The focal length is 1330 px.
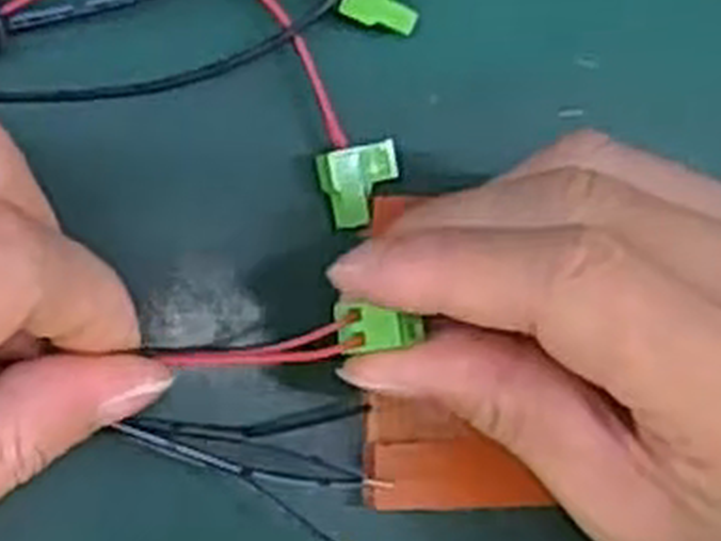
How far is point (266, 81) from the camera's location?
1.009ft

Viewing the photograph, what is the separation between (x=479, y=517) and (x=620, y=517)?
5.6 cm

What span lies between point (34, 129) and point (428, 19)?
0.315ft

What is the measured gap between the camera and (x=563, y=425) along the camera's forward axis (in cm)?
26.8

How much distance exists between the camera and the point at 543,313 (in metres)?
0.242

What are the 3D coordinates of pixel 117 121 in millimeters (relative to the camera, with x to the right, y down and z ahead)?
(-55, -34, 301)

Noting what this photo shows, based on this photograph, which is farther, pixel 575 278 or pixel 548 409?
pixel 548 409

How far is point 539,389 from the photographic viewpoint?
0.267m

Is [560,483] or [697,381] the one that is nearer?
[697,381]

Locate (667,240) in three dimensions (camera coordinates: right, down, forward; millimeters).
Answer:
(55, -5, 250)

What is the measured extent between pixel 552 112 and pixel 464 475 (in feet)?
0.303

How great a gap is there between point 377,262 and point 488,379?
0.034m

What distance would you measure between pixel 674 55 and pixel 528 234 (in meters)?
0.124

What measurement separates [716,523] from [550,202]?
6.6cm

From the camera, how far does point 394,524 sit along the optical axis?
31.8cm

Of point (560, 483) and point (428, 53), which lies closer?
point (560, 483)

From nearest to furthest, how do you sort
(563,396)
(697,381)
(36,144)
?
(697,381), (563,396), (36,144)

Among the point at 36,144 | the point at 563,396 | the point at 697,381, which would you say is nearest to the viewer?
the point at 697,381

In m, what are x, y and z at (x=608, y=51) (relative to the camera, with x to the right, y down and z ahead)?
(0.061, -0.054, 0.343)

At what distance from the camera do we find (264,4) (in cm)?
30.5

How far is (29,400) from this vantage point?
25.0 cm

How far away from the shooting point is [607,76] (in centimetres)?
34.3

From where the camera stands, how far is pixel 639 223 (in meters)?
0.253
